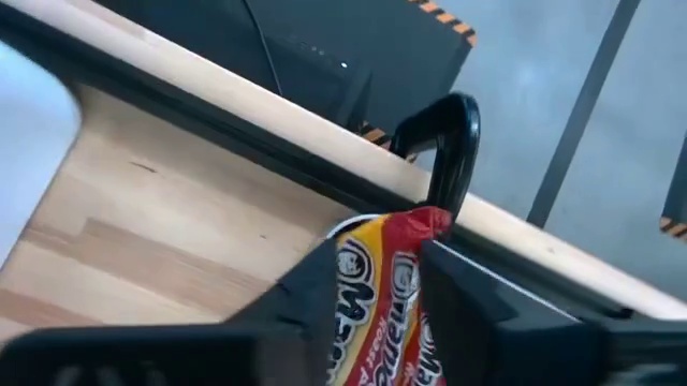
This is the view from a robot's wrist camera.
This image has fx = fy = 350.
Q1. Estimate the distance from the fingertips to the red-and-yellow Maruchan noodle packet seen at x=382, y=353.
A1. 3.3 cm

